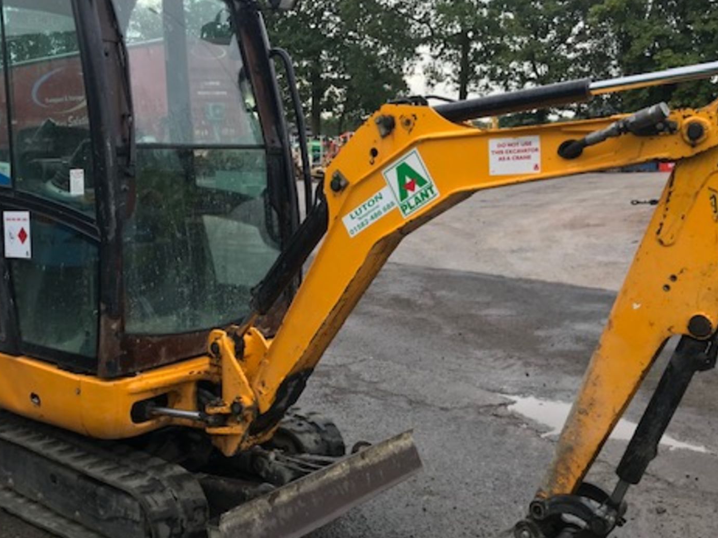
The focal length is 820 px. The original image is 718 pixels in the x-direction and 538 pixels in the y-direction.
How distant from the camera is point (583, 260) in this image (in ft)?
42.1

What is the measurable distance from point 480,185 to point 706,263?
0.80m

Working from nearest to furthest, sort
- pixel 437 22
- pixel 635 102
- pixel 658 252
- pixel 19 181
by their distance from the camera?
pixel 658 252 → pixel 19 181 → pixel 635 102 → pixel 437 22

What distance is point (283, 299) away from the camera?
4252 millimetres

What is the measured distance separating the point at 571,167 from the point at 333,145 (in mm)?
31848

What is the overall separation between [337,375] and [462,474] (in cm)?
239

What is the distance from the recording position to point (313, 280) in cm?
343

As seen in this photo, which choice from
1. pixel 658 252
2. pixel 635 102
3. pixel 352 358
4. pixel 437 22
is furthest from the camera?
pixel 437 22

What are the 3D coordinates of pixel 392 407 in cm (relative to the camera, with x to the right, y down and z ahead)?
(26, 105, 624)

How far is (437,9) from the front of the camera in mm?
49858

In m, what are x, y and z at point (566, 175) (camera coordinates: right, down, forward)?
(0.70, -0.32, 2.77)

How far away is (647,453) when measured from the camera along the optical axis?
2721 mm

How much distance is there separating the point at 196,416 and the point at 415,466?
44.2 inches

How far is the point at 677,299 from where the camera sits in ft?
8.56

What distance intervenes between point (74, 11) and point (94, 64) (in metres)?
0.26

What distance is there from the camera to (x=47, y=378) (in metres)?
3.90

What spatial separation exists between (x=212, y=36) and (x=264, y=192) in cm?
82

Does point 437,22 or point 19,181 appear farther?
point 437,22

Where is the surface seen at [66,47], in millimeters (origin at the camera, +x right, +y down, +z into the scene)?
(-1305, -986, 3685)

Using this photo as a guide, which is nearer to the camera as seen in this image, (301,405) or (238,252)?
(238,252)

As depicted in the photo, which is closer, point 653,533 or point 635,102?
point 653,533

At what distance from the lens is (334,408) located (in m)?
6.22

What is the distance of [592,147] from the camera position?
2.69 meters
